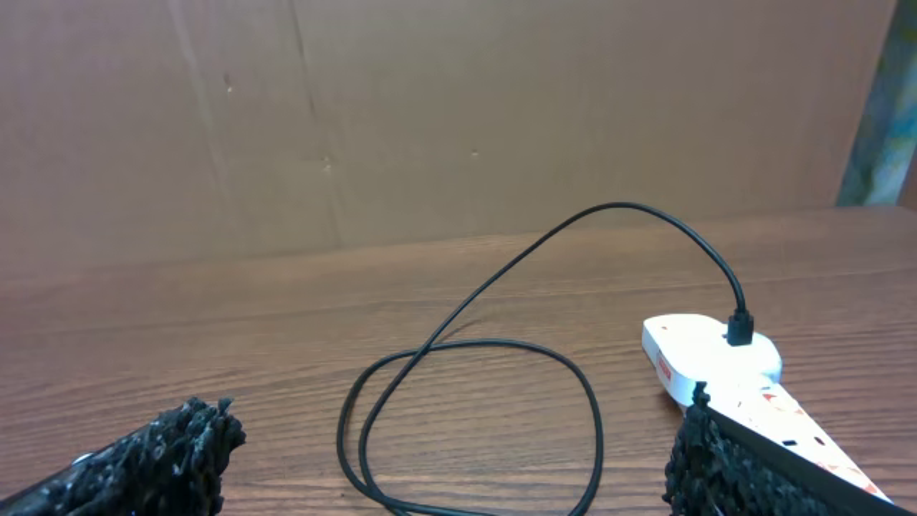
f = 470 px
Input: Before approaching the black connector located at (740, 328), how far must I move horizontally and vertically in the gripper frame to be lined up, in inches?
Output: It's 7.0 inches right and 3.6 inches down in the gripper's frame.
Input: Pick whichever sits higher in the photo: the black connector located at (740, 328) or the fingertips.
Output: The black connector located at (740, 328) is higher in the photo.
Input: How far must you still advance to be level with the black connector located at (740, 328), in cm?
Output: About 17.4 centimetres.
